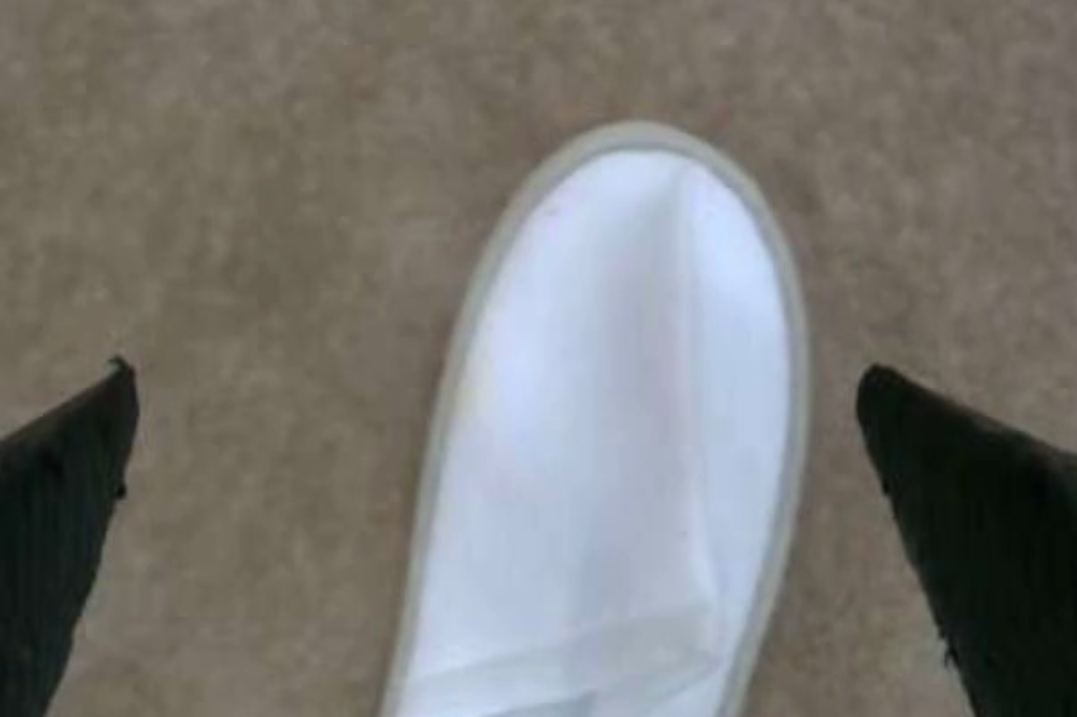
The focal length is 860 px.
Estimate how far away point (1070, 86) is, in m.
0.29
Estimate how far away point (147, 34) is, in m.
0.32
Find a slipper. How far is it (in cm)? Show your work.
Position in the image: (618, 440)
Edge pixels: (416, 528), (769, 611)
Apparent span = √((769 - 416)² + (611 - 528)²) = 363 px
Physical span ≈ 11.1 cm
Distance = focal length × physical span / apparent span = 860 × 11.1 / 363 = 26.3 cm
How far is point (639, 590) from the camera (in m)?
0.23
